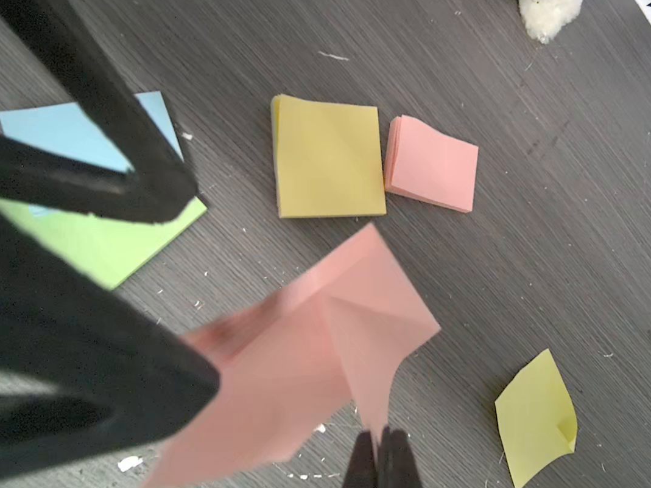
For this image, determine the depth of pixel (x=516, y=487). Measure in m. 0.309 m
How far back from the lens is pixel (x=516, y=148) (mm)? 333 mm
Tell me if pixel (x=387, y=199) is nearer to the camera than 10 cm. No
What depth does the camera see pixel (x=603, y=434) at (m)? 0.336 m
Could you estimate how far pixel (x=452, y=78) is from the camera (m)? 0.321 m
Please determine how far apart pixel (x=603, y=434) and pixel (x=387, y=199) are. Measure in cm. 27.4 cm
